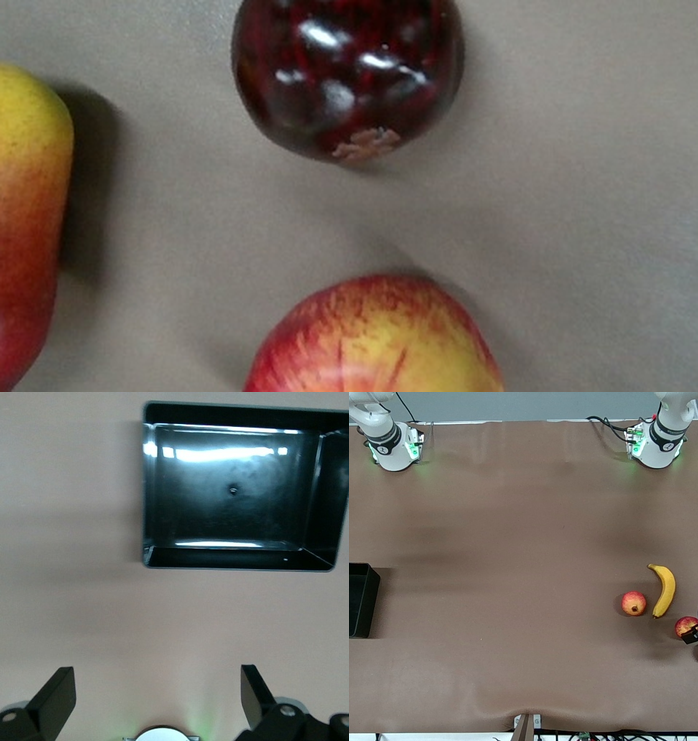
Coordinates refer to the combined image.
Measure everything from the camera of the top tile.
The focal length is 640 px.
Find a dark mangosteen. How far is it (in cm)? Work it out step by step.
Location: (348, 50)
Edge pixels: (230, 53), (463, 53)
Apparent size = 463 − 230 = 233 px
Physical size ≈ 5.8 cm
Depth = focal length × physical size / apparent size = 640 × 5.8 / 233 = 15.9 cm
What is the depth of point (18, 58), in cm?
20.3
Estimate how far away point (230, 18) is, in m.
0.199
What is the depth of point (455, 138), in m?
0.203
